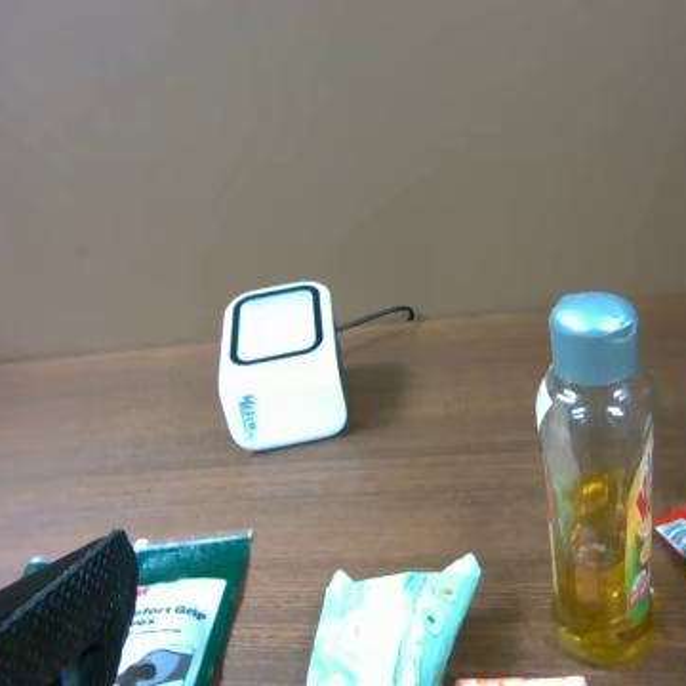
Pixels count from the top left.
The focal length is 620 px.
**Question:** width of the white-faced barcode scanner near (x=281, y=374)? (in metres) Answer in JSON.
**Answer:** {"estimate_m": 0.087}

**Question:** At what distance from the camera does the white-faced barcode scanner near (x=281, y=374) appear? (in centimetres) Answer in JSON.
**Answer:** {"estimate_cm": 44.7}

